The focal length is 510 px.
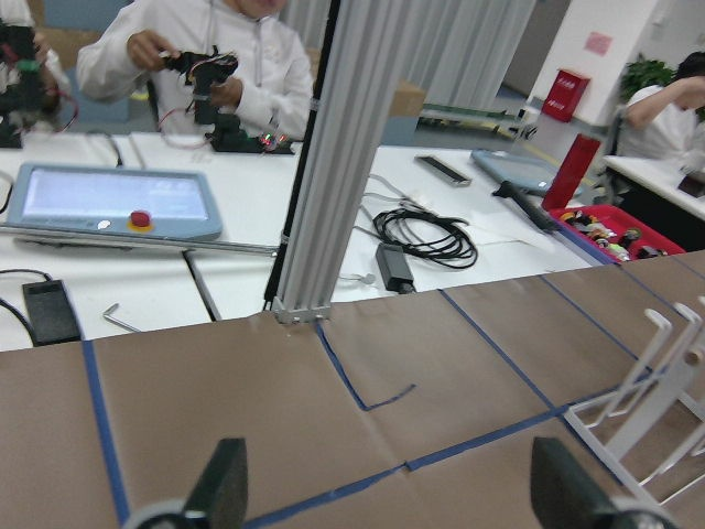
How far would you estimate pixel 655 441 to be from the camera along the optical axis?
2.104 ft

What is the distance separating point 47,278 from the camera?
0.659 metres

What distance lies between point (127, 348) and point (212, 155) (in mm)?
676

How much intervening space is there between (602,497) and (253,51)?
4.878 feet

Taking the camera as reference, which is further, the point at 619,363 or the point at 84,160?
the point at 84,160

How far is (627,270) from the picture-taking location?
103.4 cm

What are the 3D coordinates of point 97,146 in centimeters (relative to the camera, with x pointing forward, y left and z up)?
(99.6, 50.3, 23.5)

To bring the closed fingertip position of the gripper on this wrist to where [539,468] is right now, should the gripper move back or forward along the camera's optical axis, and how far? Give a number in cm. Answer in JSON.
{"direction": "back", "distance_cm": 1.8}

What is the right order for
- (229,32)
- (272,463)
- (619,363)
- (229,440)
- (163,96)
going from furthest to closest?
1. (229,32)
2. (163,96)
3. (619,363)
4. (272,463)
5. (229,440)

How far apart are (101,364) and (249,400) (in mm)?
148

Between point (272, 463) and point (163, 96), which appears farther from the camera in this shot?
point (163, 96)

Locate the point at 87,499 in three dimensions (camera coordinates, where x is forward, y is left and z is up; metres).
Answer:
(0.395, 0.208, -0.181)

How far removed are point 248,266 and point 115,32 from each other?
0.890 m

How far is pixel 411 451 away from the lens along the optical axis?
0.521m

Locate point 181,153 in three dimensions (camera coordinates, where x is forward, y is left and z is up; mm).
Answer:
(1076, 366, 238)

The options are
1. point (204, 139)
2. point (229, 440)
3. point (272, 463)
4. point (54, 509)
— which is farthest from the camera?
point (204, 139)

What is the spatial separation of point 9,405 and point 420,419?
1.284 feet

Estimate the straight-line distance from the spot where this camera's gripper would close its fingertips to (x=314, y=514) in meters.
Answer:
0.322

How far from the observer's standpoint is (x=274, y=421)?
1.651 feet

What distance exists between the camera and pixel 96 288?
0.682 metres

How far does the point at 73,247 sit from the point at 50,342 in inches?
8.45

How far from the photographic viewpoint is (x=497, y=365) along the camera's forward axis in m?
0.673

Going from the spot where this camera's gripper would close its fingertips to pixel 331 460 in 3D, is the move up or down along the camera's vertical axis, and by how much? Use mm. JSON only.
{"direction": "down", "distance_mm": 126}

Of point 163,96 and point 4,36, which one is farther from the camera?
point 163,96

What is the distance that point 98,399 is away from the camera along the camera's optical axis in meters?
0.469

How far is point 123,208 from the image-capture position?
0.795 metres

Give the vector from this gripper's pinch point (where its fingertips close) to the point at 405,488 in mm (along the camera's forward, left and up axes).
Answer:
(324, -36, -153)
